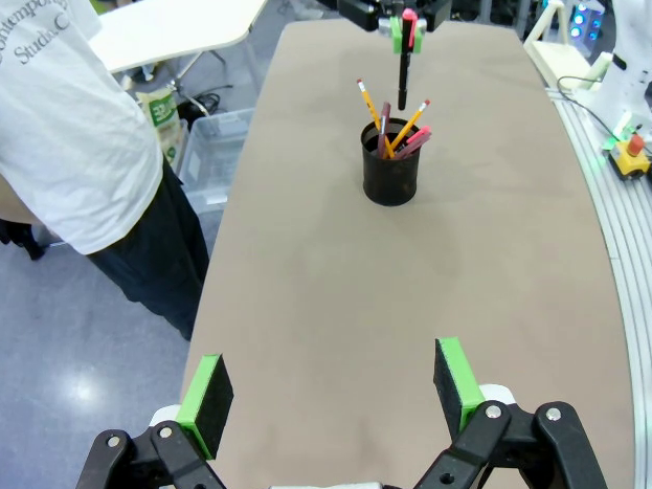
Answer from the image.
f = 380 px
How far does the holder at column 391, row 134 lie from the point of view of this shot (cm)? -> In this image, the depth of the holder at column 391, row 134 is roughly 51.6 cm.
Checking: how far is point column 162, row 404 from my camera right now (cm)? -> The scene depth at point column 162, row 404 is 131.4 cm.
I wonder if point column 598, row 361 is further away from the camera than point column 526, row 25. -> No
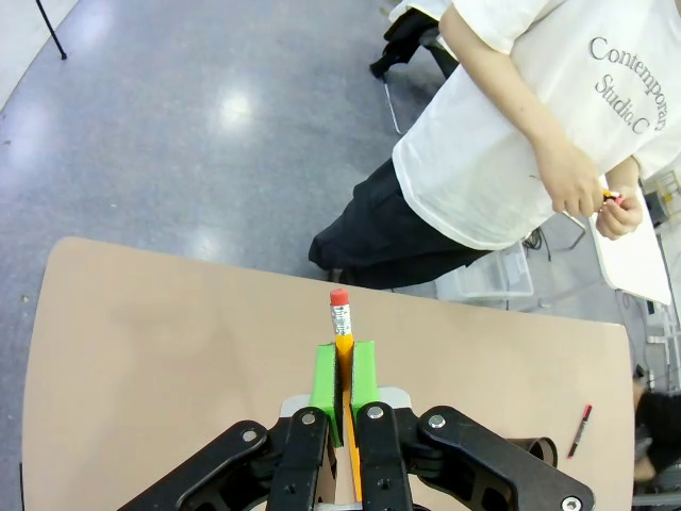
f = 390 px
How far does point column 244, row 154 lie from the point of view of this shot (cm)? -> In this image, the depth of point column 244, row 154 is roughly 157.4 cm.
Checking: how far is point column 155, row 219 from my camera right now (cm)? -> The scene depth at point column 155, row 219 is 132.6 cm.
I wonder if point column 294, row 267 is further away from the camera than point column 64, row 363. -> Yes
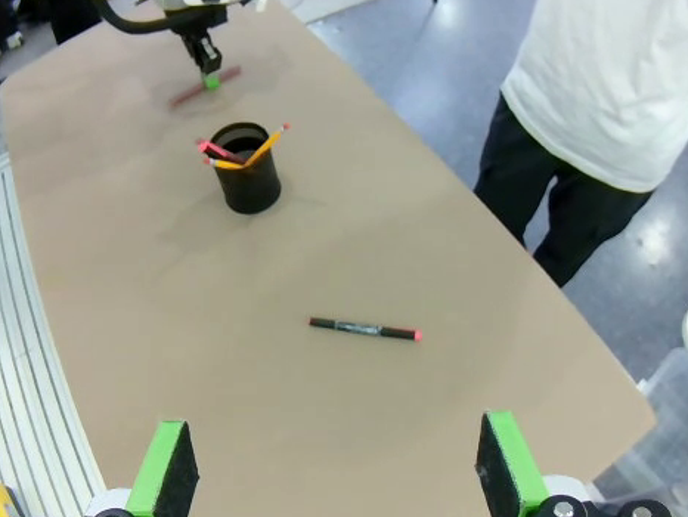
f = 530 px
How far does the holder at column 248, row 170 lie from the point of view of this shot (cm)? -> In this image, the depth of the holder at column 248, row 170 is roughly 66.0 cm.
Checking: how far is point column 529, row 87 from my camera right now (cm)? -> The scene depth at point column 529, row 87 is 87.1 cm.
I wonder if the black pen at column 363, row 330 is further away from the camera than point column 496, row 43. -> No
